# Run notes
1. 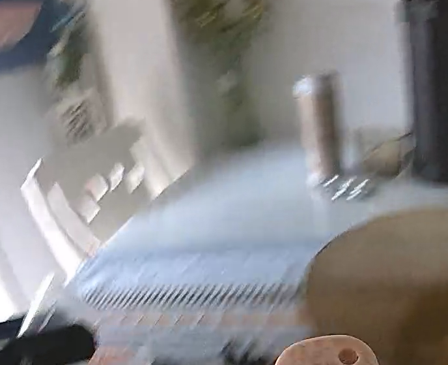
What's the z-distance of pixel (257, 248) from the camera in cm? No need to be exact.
53
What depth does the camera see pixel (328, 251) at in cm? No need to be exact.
34
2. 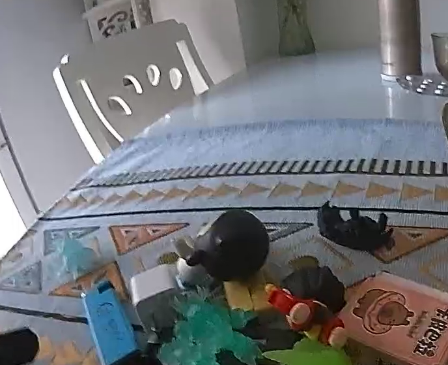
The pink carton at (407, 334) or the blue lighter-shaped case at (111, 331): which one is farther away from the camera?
blue lighter-shaped case
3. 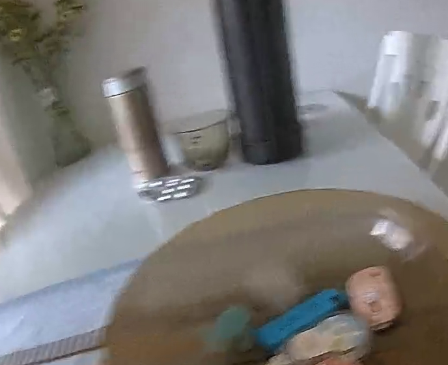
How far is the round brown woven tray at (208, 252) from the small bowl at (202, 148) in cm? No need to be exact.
31
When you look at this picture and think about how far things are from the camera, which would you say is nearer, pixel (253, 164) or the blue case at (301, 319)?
blue case at (301, 319)
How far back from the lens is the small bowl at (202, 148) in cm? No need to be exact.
64
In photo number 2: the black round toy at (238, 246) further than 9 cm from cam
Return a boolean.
True
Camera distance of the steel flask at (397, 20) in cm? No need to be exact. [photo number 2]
56
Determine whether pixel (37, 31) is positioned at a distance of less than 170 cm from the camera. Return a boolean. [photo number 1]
True
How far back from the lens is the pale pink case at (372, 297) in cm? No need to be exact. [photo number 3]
29
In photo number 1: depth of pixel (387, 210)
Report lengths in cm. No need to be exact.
55
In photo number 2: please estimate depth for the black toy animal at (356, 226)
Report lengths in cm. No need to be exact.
23
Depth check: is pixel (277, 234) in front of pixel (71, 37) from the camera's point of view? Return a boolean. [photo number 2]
True
